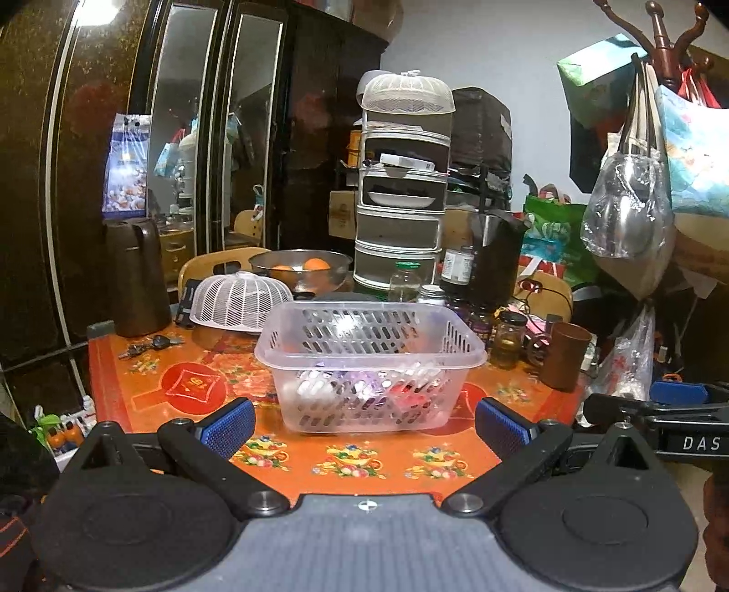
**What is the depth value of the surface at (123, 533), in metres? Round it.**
Roughly 0.04 m

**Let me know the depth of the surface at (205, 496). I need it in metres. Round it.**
Roughly 0.06 m

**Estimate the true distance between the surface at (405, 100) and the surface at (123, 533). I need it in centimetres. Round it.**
Roughly 86 cm

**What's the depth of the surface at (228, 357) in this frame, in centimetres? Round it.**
Roughly 61 cm

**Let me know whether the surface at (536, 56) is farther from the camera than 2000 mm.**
No

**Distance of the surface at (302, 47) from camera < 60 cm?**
No

